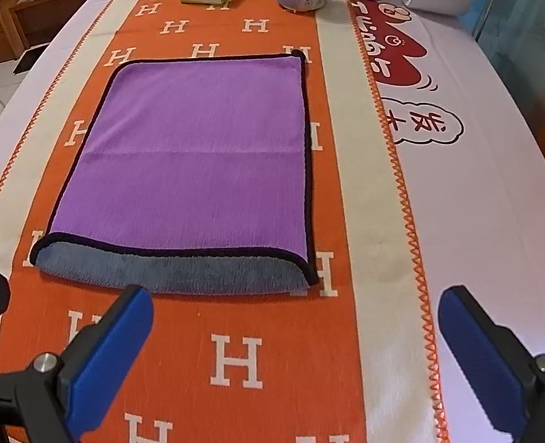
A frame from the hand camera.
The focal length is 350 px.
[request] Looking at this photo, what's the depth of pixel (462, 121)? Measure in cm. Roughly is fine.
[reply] 44
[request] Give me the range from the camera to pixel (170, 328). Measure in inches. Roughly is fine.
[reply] 12
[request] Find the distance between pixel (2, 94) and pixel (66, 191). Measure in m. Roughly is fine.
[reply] 2.04
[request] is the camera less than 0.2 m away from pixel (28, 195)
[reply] no
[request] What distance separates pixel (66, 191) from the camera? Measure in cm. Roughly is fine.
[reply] 37
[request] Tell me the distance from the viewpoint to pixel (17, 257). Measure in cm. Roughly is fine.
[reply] 33
